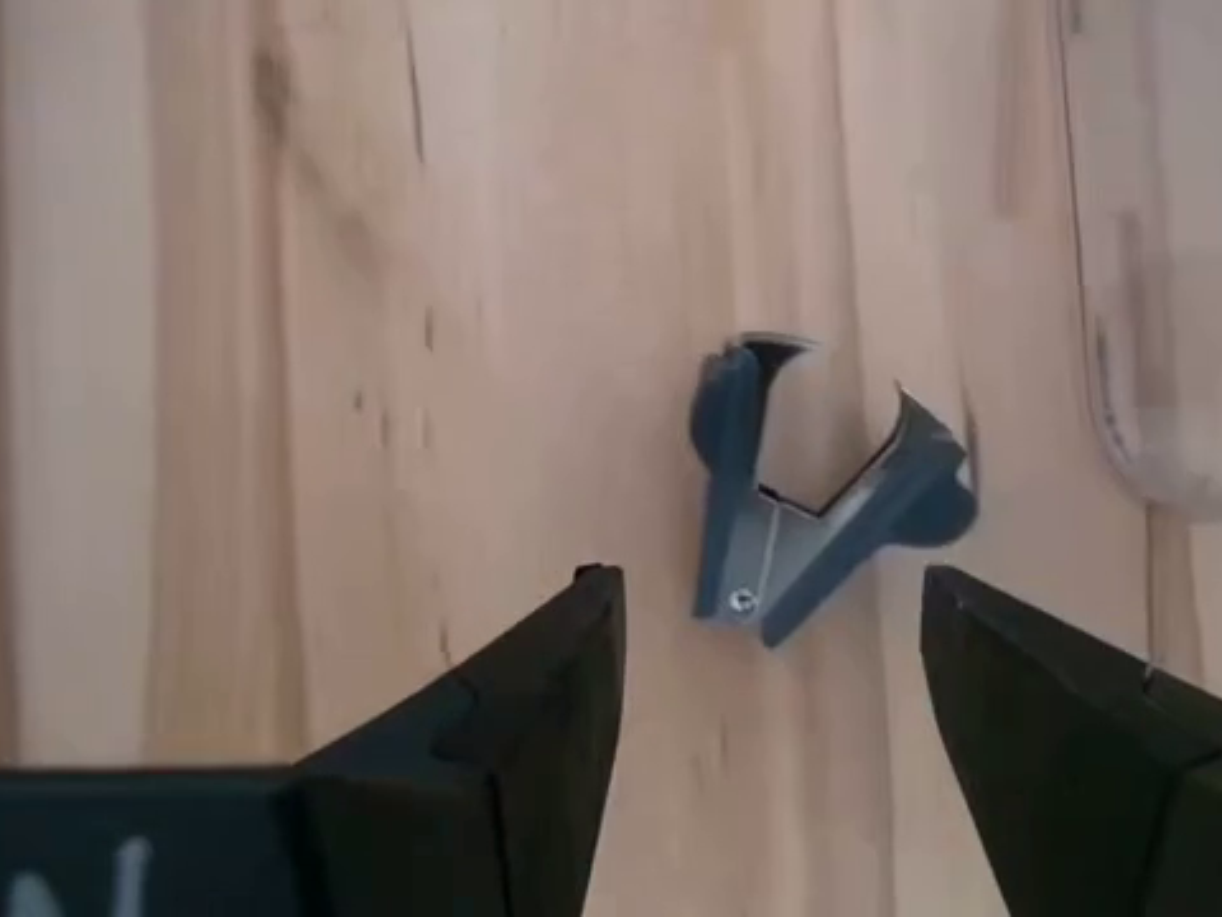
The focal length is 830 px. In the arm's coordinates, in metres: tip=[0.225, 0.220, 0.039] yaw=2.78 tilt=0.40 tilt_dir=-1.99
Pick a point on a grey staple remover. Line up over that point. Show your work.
Grey staple remover: pixel (805, 543)
Spot straight below the gripper: (754, 583)
Offset right in the image ≈ 0.009 m
Offset up in the image ≈ 0.007 m
Image right, in the arm's axes = (cos(yaw), sin(yaw)) = (cos(2.78), sin(2.78)) = (-0.935, 0.354)
Image up, in the arm's axes = (-sin(yaw), cos(yaw)) = (-0.354, -0.935)
Move = offset right * image right + offset up * image up = 0.009 * (-0.935, 0.354) + 0.007 * (-0.354, -0.935) = (-0.011, -0.003) m
Goal = tip + move = (0.225, 0.220) + (-0.011, -0.003) = (0.214, 0.217) m
Distance to move = sqrt((-0.011)^2 + (-0.003)^2) = 0.011 m
Lined up before moving (within 0.02 m)? 0.011 < 0.02, so yes
